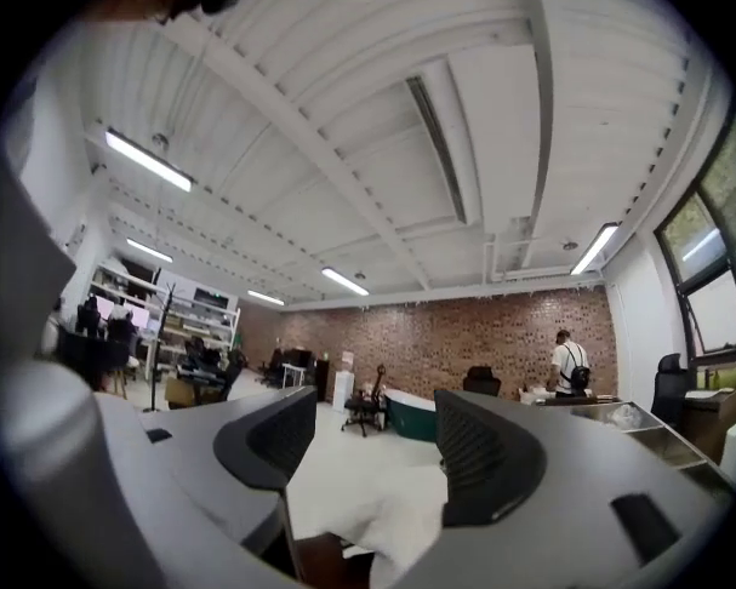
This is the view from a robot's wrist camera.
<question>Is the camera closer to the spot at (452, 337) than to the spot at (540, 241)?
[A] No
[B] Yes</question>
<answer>A</answer>
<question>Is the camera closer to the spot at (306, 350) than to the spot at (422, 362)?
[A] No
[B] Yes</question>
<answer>A</answer>
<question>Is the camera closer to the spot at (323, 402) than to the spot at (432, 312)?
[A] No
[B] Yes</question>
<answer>A</answer>
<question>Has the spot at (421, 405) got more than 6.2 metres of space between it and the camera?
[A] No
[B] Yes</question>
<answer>A</answer>
